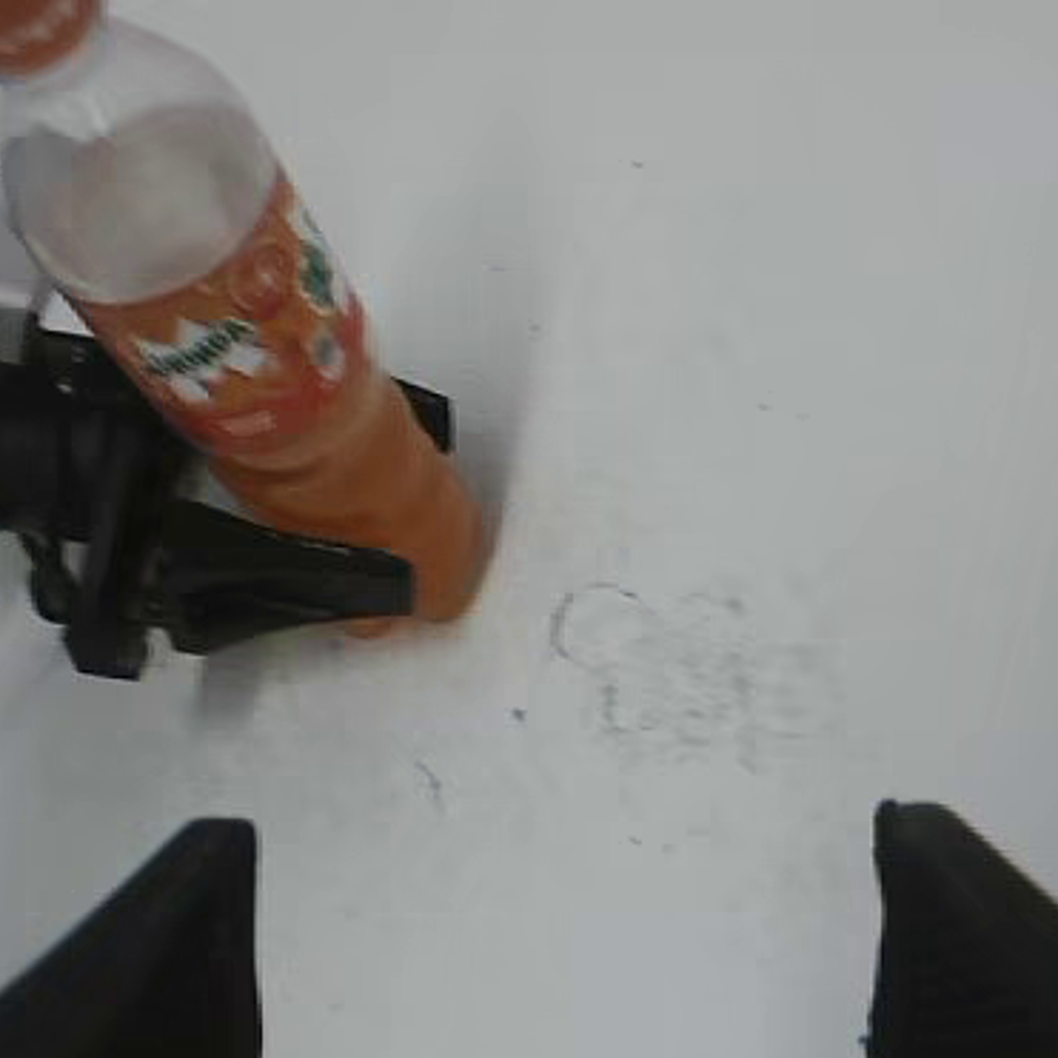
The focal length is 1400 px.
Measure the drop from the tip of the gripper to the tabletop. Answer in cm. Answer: 26.6 centimetres
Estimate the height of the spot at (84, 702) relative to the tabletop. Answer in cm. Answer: 0.0 centimetres
